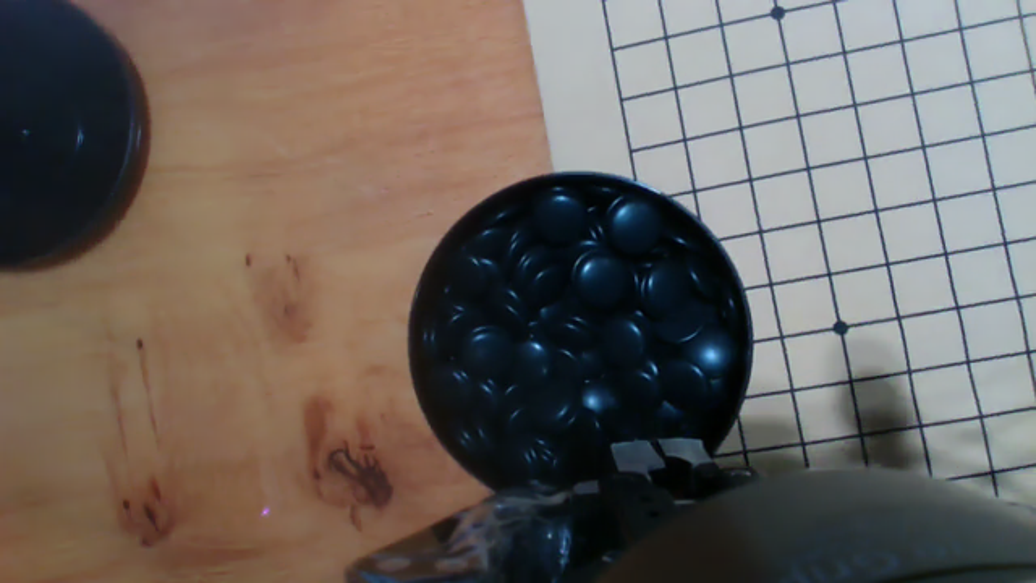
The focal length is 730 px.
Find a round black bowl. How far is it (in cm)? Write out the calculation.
Pixel: (580, 321)
Edge pixels: (411, 364), (742, 287)
Apparent span = √((742 − 411)² + (364 − 287)²) = 340 px
Real span ≈ 12.7 cm
Depth = focal length × real span ÷ apparent span = 730 × 12.7 ÷ 340 = 27.3 cm
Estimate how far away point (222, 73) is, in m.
0.343
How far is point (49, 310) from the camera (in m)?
0.351
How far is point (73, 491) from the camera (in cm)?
34.8
